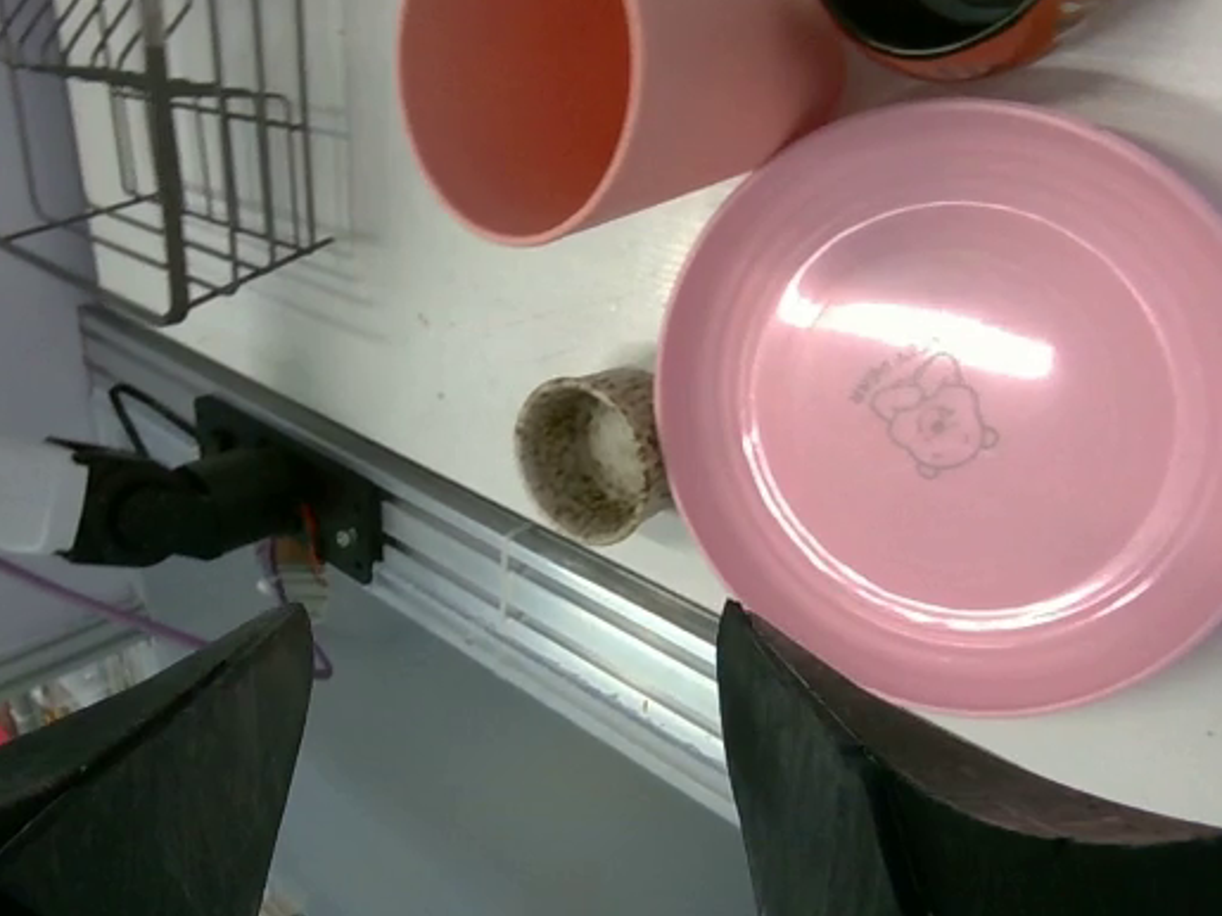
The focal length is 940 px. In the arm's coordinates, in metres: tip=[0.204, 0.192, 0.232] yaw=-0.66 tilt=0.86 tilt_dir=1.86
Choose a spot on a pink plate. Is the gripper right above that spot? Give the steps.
Pink plate: at (969, 385)
Spot straight below the gripper: (1007, 363)
Offset right in the picture: about -0.010 m
Offset up in the picture: about -0.009 m
Picture right, in the arm's axes = (cos(yaw), sin(yaw)) = (cos(-0.66), sin(-0.66)) = (0.790, -0.613)
Picture up, in the arm's axes = (-sin(yaw), cos(yaw)) = (0.613, 0.790)
Move = offset right * picture right + offset up * picture up = -0.010 * (0.790, -0.613) + (-0.009) * (0.613, 0.790) = (-0.013, -0.001) m
Target = tip + move = (0.204, 0.192) + (-0.013, -0.001) = (0.191, 0.191) m
Distance to move = sqrt((-0.013)^2 + (-0.001)^2) = 0.013 m
Lined up (within 0.02 m)? 0.013 < 0.02, so yes
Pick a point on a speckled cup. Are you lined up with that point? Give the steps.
Speckled cup: at (584, 433)
Spot straight below the gripper: (1007, 363)
Offset right in the picture: about -0.171 m
Offset up in the picture: about -0.062 m
Picture right, in the arm's axes = (cos(yaw), sin(yaw)) = (cos(-0.66), sin(-0.66)) = (0.790, -0.613)
Picture up, in the arm's axes = (-sin(yaw), cos(yaw)) = (0.613, 0.790)
Move = offset right * picture right + offset up * picture up = -0.171 * (0.790, -0.613) + (-0.062) * (0.613, 0.790) = (-0.173, 0.056) m
Target = tip + move = (0.204, 0.192) + (-0.173, 0.056) = (0.031, 0.248) m
Distance to move = sqrt((-0.173)^2 + 0.056^2) = 0.182 m
Lined up (within 0.02 m)? 0.182 >= 0.02, so no
